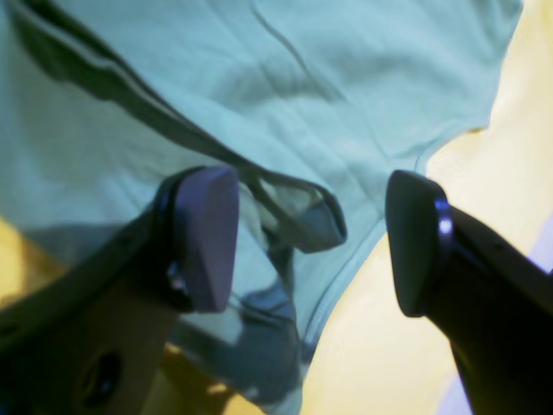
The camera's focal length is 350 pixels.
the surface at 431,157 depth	22.8cm
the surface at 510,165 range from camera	28.7cm
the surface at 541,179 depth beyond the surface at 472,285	25.1cm
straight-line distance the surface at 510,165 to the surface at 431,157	11.7cm
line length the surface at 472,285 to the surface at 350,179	12.8cm
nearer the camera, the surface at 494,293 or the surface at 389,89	The surface at 494,293
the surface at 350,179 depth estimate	19.3cm
